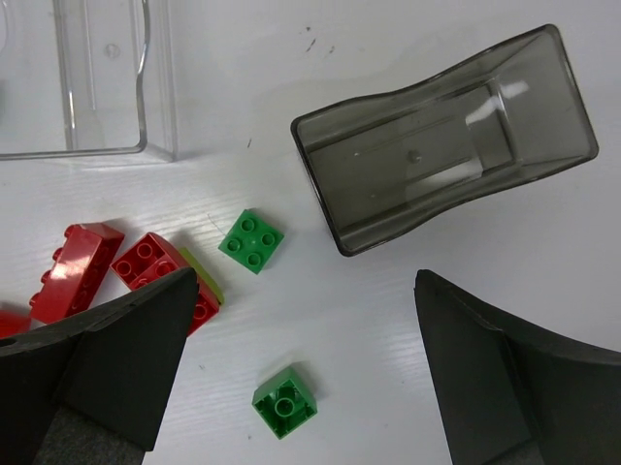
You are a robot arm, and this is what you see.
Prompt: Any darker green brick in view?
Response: yes

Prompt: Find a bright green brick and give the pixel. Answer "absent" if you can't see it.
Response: 251,241

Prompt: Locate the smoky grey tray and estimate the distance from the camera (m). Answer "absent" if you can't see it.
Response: 436,145, 0.27 m

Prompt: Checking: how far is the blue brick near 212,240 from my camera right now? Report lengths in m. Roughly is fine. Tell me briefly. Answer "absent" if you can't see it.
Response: absent

